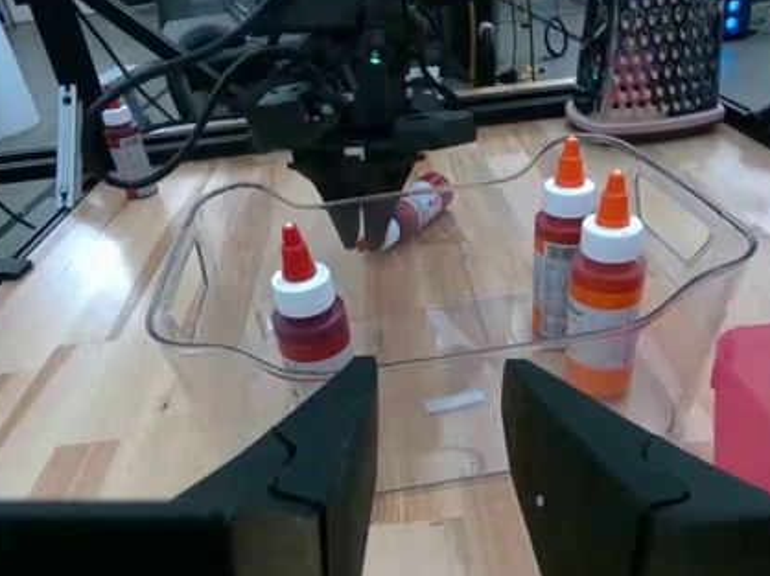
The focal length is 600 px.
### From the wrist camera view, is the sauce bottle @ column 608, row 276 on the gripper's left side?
no

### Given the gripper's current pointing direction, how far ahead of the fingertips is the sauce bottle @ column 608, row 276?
approx. 16.5 cm

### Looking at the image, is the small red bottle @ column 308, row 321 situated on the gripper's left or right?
left

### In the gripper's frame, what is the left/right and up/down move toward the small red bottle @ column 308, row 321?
left: 4.4 cm / down: 5.1 cm

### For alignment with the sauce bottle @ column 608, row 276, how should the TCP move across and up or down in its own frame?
right: 9.3 cm / down: 4.0 cm

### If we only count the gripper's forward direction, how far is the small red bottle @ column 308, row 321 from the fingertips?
approx. 13.8 cm

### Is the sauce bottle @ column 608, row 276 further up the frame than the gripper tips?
yes

